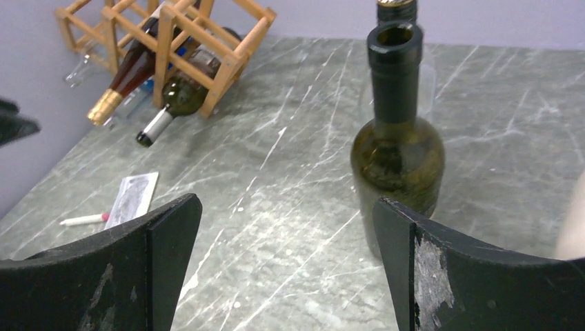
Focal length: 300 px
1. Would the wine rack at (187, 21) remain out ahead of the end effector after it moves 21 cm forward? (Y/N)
Y
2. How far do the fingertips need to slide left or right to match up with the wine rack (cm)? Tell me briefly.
Roughly 15.1 cm to the left.
